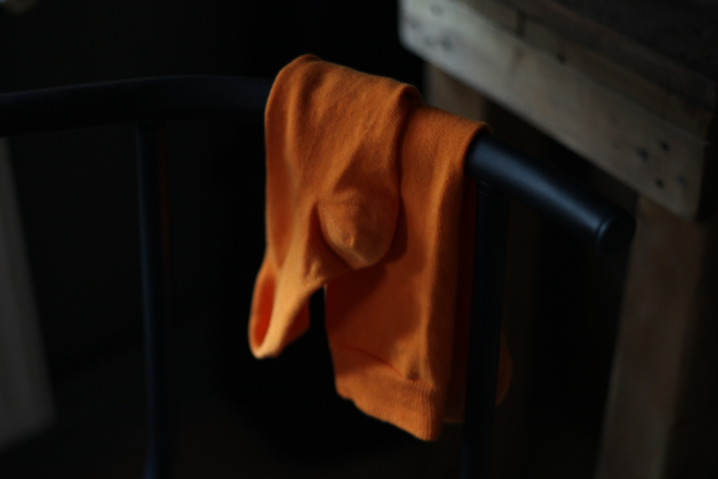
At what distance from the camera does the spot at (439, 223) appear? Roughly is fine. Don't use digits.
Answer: Twenty-six inches.
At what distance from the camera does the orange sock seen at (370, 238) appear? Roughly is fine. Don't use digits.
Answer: Twenty-seven inches.
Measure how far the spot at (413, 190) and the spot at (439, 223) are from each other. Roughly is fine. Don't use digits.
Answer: One inch.
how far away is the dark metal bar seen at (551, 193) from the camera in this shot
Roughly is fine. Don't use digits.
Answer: Twenty-four inches.
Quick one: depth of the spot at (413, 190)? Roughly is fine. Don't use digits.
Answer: Twenty-seven inches.
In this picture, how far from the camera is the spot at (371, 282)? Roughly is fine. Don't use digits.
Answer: Thirty inches.
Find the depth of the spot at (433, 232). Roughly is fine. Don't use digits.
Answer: Twenty-seven inches.
